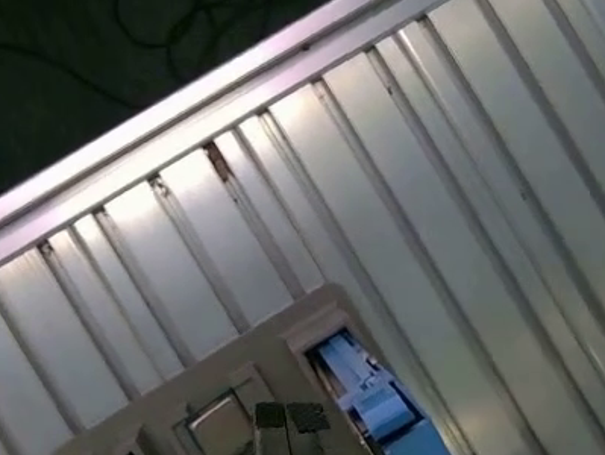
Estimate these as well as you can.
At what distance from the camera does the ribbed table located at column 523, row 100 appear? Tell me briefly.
That's 40.0cm.
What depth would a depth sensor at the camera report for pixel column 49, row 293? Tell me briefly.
I'd say 36.1cm.
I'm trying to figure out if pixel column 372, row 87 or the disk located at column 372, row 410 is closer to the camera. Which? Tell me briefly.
The disk located at column 372, row 410 is closest.
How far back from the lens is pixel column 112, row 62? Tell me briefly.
Somewhere near 116.9cm.
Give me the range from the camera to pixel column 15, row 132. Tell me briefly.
About 114.4cm from the camera.
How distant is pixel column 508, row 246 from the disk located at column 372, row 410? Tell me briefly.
I'd say 21.0cm.
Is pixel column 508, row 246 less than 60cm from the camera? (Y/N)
Y
